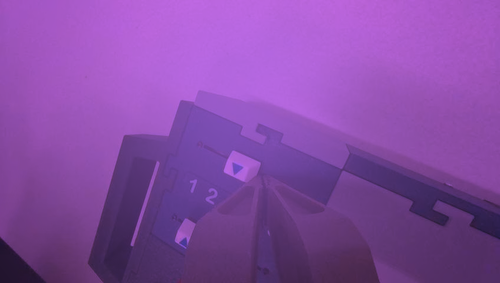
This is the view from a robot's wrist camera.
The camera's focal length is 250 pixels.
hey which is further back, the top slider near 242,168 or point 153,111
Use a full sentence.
For the top slider near 242,168 versus point 153,111, the deeper object is point 153,111.
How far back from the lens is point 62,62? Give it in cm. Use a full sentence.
The z-distance from the camera to point 62,62 is 32.1 cm.
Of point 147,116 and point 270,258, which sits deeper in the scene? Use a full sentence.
Of point 147,116 and point 270,258, the one sitting further away is point 147,116.
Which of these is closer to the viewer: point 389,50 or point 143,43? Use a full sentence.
Of point 389,50 and point 143,43, the camera is closer to point 389,50.
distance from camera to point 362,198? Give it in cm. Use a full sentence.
From where the picture was taken, point 362,198 is about 13.4 cm away.
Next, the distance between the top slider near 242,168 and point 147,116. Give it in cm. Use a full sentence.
As the crow flies, the top slider near 242,168 to point 147,116 is 17.9 cm.
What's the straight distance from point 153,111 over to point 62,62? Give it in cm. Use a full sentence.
The distance from point 153,111 to point 62,62 is 15.7 cm.
